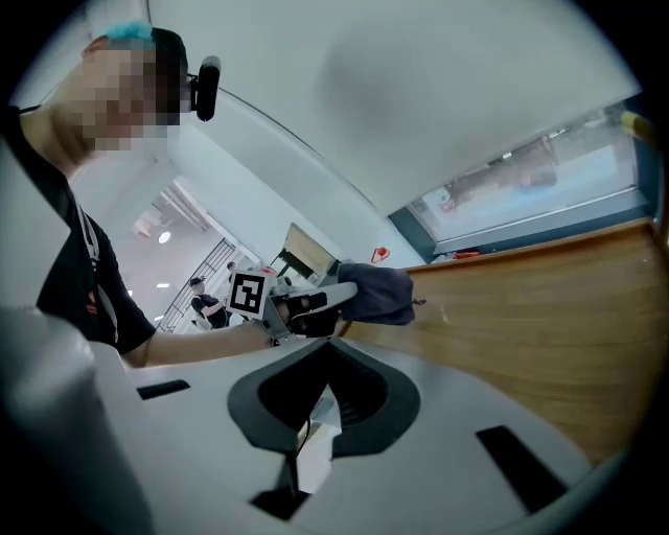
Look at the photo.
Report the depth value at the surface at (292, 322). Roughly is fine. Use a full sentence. Looking through the camera, the surface at (292, 322) is about 22 centimeters away.
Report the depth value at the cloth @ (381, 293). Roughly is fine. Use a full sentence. Looking through the camera, the cloth @ (381, 293) is about 24 centimeters away.
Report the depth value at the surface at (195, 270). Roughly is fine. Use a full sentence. Looking through the camera, the surface at (195, 270) is about 531 centimeters away.
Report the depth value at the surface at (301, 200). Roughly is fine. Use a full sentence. Looking through the camera, the surface at (301, 200) is about 50 centimeters away.
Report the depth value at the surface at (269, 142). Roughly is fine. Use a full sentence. Looking through the camera, the surface at (269, 142) is about 48 centimeters away.
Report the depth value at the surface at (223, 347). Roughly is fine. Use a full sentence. Looking through the camera, the surface at (223, 347) is about 19 centimeters away.
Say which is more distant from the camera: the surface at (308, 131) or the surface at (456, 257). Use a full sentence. Checking the surface at (308, 131) against the surface at (456, 257), the farther from the camera turns out to be the surface at (456, 257).
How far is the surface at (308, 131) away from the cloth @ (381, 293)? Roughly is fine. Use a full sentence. The surface at (308, 131) and the cloth @ (381, 293) are 56 centimeters apart.
